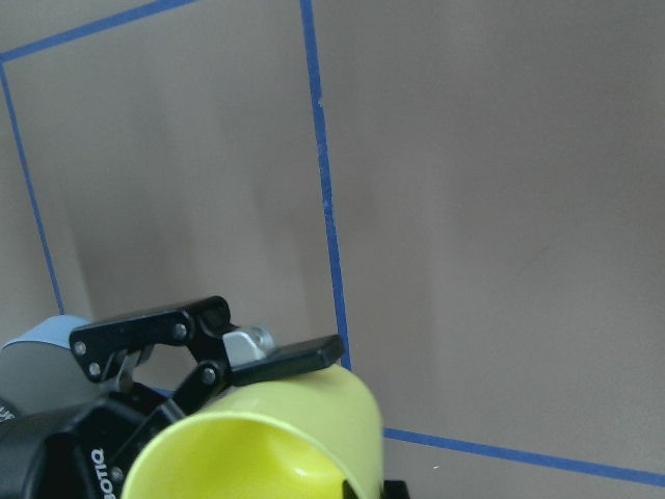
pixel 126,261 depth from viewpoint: 52 cm
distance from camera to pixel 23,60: 51 cm
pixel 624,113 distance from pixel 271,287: 30 cm
